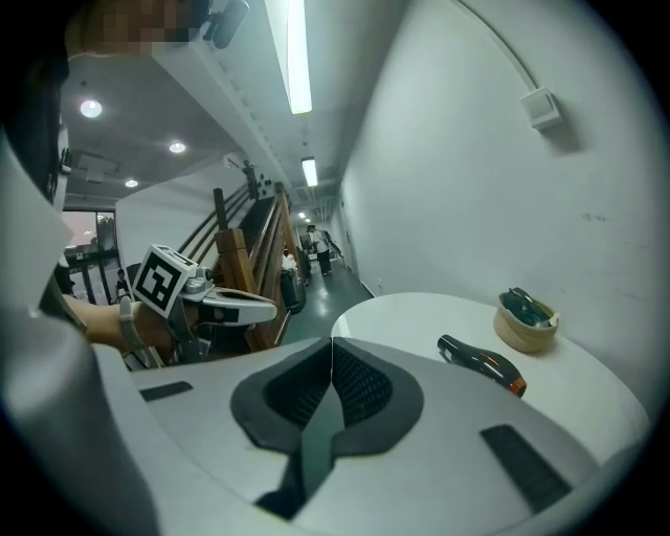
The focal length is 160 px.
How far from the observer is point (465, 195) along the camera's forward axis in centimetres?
50.9

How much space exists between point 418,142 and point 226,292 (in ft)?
3.461

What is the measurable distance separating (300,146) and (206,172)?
213.5 cm

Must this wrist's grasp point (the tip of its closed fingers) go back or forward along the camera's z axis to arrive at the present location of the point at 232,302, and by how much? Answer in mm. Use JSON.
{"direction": "forward", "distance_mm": 71}

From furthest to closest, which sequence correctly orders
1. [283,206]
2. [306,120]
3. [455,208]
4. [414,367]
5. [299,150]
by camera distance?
[283,206] → [299,150] → [306,120] → [455,208] → [414,367]

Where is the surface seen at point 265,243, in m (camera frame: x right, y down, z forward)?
(-0.881, -0.245, 1.924)

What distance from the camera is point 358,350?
85 millimetres

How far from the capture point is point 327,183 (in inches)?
146.16

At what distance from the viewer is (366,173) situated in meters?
1.634

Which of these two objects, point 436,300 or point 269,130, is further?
point 269,130

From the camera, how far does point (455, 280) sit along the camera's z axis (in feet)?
2.179

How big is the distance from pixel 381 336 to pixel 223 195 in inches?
167.04

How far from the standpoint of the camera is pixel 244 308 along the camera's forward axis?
17.8 centimetres

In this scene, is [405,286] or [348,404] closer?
[348,404]

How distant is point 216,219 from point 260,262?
7.624 ft

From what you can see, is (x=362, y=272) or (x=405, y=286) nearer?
(x=405, y=286)

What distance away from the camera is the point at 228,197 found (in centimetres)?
333.9

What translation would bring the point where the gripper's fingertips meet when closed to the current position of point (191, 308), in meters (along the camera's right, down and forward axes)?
(-0.170, 0.004, 0.046)

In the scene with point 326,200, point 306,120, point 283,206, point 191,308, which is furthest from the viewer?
point 326,200

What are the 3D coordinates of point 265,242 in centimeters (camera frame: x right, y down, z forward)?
(-88.8, -26.0, 193.9)

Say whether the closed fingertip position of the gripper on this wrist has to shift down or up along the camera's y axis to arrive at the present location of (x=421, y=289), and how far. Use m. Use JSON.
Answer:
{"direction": "down", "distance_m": 0.135}

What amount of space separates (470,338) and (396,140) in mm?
1186

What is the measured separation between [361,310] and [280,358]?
662mm

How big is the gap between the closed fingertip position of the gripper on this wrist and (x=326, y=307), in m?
2.542

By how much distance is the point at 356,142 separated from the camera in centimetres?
167.9

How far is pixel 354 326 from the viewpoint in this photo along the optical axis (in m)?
0.589

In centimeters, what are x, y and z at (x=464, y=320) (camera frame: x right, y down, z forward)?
(44.4, 20.0, 43.5)
